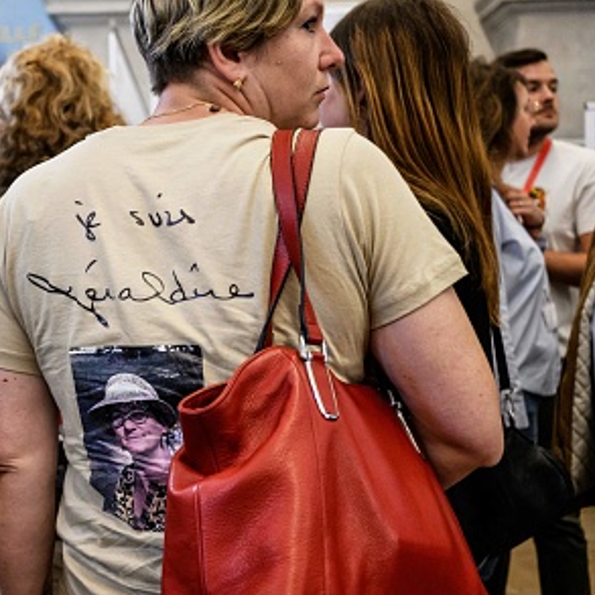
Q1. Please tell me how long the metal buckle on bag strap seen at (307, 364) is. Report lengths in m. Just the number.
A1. 0.09

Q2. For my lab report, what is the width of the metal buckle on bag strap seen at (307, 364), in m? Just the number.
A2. 0.02

